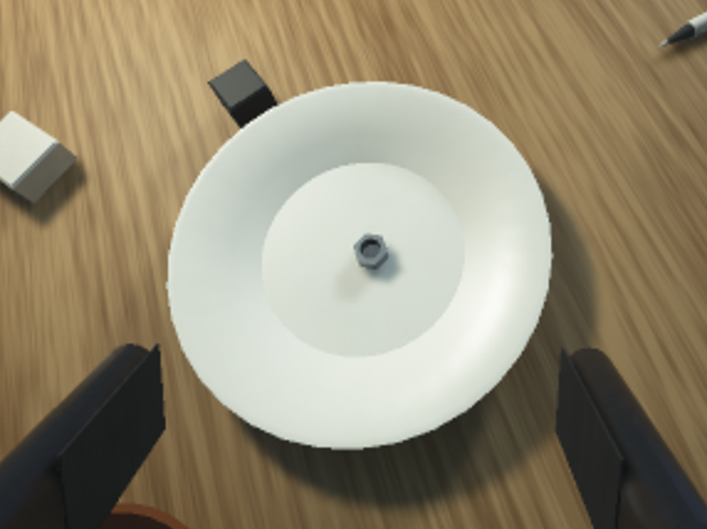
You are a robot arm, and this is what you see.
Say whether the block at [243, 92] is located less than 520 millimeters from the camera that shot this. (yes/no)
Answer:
yes
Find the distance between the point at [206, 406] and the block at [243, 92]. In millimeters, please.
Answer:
136 millimeters
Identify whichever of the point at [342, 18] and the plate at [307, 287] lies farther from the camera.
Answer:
the point at [342, 18]
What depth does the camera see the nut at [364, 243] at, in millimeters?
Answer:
260 millimeters
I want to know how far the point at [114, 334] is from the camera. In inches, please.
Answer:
10.9 inches
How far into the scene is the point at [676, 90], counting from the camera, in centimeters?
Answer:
26.4 centimeters
